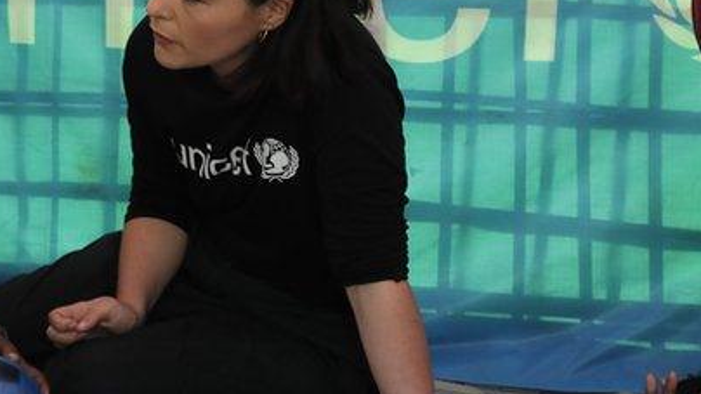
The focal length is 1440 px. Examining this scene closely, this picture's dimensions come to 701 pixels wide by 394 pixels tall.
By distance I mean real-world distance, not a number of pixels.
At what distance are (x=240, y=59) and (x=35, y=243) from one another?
149 centimetres

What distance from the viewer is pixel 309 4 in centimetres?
279

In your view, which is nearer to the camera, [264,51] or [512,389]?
[264,51]

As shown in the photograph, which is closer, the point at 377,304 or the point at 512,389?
the point at 377,304

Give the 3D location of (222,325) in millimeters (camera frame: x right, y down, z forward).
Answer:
(-276, 277, 3102)

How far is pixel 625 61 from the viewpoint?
3.71 meters

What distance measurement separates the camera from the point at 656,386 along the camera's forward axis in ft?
9.30

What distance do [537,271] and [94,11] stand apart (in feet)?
4.59

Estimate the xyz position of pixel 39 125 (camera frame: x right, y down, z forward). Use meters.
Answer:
(-0.88, -0.20, 4.05)

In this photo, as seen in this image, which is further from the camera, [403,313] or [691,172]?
[691,172]

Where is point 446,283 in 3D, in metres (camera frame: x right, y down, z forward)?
(0.26, 0.23, 3.87)

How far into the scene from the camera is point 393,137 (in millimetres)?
2854

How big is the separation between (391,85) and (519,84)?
3.06 ft

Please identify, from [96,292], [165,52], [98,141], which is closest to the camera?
[165,52]

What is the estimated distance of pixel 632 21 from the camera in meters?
3.70

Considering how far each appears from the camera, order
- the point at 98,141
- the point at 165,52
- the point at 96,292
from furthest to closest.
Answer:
the point at 98,141
the point at 96,292
the point at 165,52

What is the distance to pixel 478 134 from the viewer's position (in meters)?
3.81

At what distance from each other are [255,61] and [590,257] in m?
1.31

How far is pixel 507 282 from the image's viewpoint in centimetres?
384

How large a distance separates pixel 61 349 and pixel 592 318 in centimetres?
145

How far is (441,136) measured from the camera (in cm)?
383

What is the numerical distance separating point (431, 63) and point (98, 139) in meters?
0.96

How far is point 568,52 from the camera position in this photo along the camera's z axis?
3.74 metres
